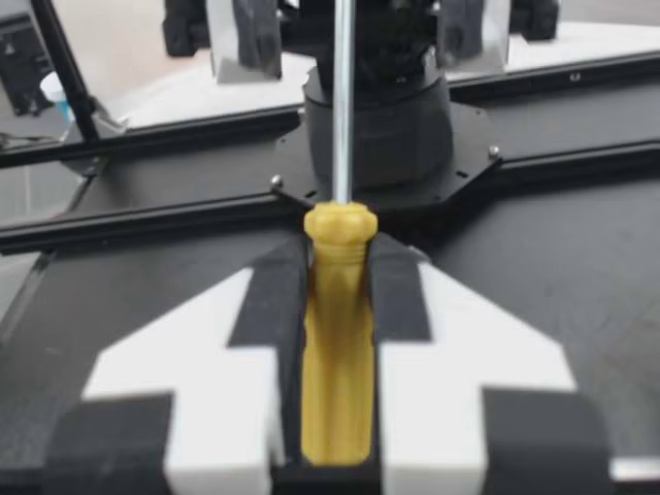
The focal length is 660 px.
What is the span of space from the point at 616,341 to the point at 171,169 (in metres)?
0.472

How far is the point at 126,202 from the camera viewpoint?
0.656m

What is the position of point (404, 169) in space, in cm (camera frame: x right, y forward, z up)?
(6.5, 55.0, 7.3)

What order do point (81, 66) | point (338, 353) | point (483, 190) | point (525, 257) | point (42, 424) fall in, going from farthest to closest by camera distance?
point (81, 66) → point (483, 190) → point (525, 257) → point (42, 424) → point (338, 353)

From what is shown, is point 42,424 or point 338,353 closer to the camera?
point 338,353

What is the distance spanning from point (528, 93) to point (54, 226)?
1.688 feet

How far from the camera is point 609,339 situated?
0.420 meters

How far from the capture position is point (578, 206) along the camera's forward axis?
542 mm

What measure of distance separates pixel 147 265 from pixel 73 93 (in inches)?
10.23

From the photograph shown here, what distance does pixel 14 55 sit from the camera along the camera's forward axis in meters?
2.830

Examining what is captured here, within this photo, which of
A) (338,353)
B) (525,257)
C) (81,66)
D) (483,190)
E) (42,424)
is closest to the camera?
(338,353)

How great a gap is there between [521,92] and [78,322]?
51.9 centimetres

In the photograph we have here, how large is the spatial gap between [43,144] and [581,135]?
1.912 ft

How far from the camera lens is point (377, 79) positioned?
528 millimetres

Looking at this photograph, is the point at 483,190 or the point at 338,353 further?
the point at 483,190

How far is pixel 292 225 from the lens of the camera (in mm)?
579

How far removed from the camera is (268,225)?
1.918ft

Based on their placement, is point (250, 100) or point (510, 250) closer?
point (510, 250)

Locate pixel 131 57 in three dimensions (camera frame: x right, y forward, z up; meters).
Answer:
(-0.218, 0.732, 0.223)

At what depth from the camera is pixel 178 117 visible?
2.509 feet

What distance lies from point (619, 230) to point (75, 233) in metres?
0.470

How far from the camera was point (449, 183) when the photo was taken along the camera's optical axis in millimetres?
549

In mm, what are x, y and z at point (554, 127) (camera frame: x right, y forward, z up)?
(227, 657, 130)
